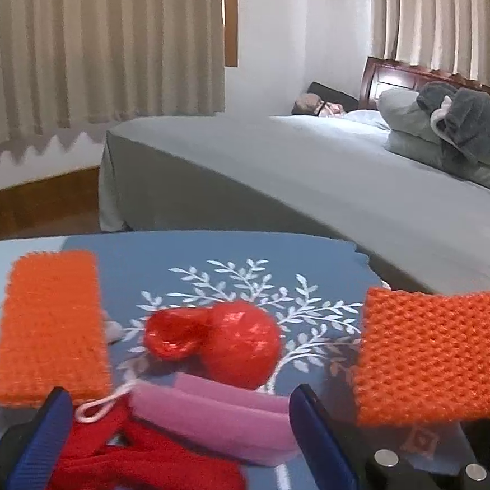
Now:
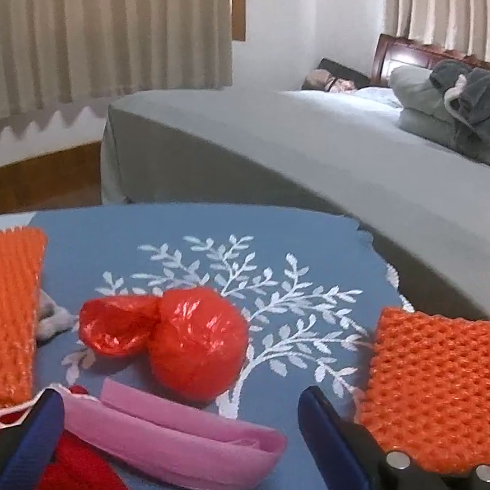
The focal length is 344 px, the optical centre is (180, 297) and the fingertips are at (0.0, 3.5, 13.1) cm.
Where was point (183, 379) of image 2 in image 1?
[234, 374]
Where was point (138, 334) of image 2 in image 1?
[192, 340]
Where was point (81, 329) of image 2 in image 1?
[146, 335]
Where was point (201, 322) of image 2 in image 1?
[246, 327]
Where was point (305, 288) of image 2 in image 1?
[315, 303]
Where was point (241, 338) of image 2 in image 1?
[277, 340]
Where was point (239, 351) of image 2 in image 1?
[276, 350]
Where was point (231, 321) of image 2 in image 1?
[269, 326]
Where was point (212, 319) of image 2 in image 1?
[255, 325]
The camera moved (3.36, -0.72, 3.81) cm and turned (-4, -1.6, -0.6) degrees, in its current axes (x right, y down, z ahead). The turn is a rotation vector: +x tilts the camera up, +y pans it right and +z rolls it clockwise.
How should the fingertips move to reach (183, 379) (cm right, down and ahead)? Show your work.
Match in image 1: (234, 374)
Lens distortion: small
With the camera's turn undone = (234, 374) rotated by (4, 1.6, 0.6) degrees = (242, 350)
Shift in x = 242 - 183 = 59 px
Pixels from centre = 242 - 180 = 62 px
Depth = (focal length × move right - pixels from centre × move ahead) / shift = (344 × 3.36 - 62 × 3.81) / 59 = (1155.84 - 236.22) / 59 = 919.62 / 59 = 15.6 cm
Right of the camera = (x - centre x) × depth / focal length = (183 - 180) × 15.6 / 344 = 0.1 cm
Down from the camera = (y - centre y) × depth / focal length = (379 - 297) × 15.6 / 344 = 3.7 cm
From the fingertips = (right, down, depth) - fingertips = (0.1, 3.7, 15.6) - (0.0, 3.5, 13.1) = (0.1, 0.2, 2.5) cm
Between the fingers? no
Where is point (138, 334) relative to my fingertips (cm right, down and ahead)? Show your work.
Match in image 1: (192, 340)
Lens distortion: small
With the camera's turn undone = (192, 340) rotated by (4, 1.6, 0.6) degrees = (201, 316)
Shift in x = 201 - 138 = 63 px
Pixels from centre = 201 - 180 = 21 px
Depth = (focal length × move right - pixels from centre × move ahead) / shift = (344 × 3.36 - 21 × 3.81) / 63 = (1155.84 - 80.01) / 63 = 1075.83 / 63 = 17.1 cm
Right of the camera = (x - centre x) × depth / focal length = (138 - 180) × 17.1 / 344 = -2.1 cm
Down from the camera = (y - centre y) × depth / focal length = (334 - 297) × 17.1 / 344 = 1.8 cm
From the fingertips = (right, down, depth) - fingertips = (-2.1, 1.8, 17.1) - (0.0, 3.5, 13.1) = (-2.1, -1.7, 4.0) cm
Between the fingers? no
